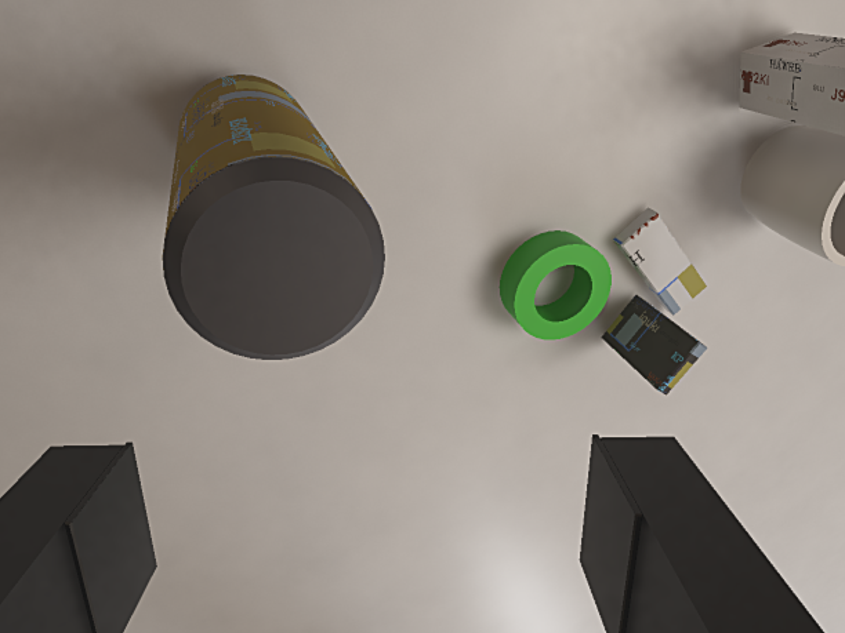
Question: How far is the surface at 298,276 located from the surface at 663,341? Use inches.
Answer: 9.4

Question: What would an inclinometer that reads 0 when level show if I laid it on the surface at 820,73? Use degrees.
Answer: 90

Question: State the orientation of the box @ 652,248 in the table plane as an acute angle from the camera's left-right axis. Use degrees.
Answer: 49

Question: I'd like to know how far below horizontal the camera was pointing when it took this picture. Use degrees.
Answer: 57

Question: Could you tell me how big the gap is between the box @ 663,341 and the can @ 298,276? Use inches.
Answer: 7.7

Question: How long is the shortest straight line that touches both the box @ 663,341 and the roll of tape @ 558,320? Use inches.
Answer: 1.2

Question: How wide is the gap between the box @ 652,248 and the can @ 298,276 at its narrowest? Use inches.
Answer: 6.5

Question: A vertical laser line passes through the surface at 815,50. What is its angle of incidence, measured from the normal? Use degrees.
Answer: 90

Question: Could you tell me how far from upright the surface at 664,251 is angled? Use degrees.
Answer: 90

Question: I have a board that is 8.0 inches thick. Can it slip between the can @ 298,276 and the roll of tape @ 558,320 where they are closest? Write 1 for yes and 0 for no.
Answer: 0

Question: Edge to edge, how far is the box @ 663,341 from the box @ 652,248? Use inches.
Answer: 0.2

